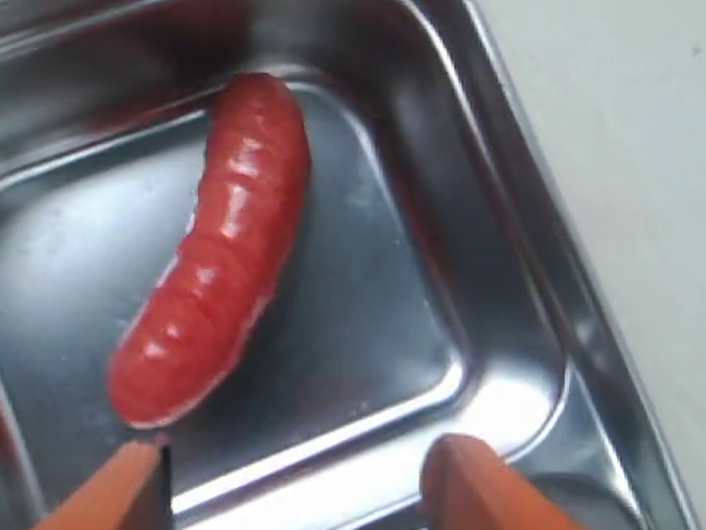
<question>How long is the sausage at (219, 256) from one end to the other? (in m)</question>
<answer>0.091 m.</answer>
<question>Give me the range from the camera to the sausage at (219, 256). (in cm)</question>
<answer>16.7 cm.</answer>
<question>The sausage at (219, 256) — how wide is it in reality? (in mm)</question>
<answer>26 mm.</answer>
